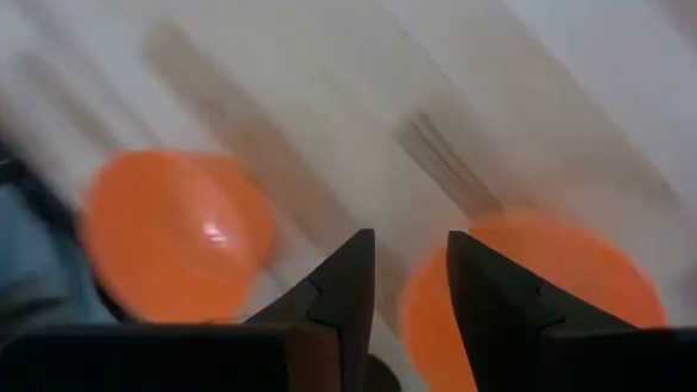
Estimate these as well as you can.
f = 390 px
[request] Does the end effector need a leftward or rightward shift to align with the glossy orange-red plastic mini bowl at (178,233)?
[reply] left
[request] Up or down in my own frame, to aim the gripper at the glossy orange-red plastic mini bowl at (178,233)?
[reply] down
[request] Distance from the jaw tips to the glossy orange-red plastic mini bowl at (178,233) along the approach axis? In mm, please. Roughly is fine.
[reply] 160
